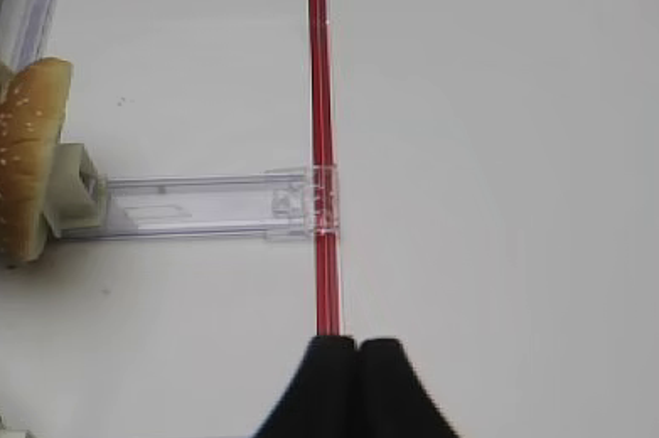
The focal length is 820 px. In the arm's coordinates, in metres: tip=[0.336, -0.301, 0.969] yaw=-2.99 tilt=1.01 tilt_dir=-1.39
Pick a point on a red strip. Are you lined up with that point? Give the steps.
Red strip: pixel (317, 118)
Going straight down, the gripper lands: below the image
Error right in the image ≈ -0.031 m
Error up in the image ≈ 0.241 m
Image right, in the arm's axes = (cos(yaw), sin(yaw)) = (cos(-2.99), sin(-2.99)) = (-0.989, -0.151)
Image up, in the arm's axes = (-sin(yaw), cos(yaw)) = (0.151, -0.989)
Move = error right · image right + error up · image up = -0.031 · (-0.989, -0.151) + 0.241 · (0.151, -0.989) = (0.067, -0.234) m
Target = tip + move = (0.336, -0.301) + (0.067, -0.234) = (0.403, -0.535) m
Distance to move = √(0.067² + (-0.234)²) = 0.243 m
Lined up (within 0.02 m)? 0.243 ≥ 0.02, so no
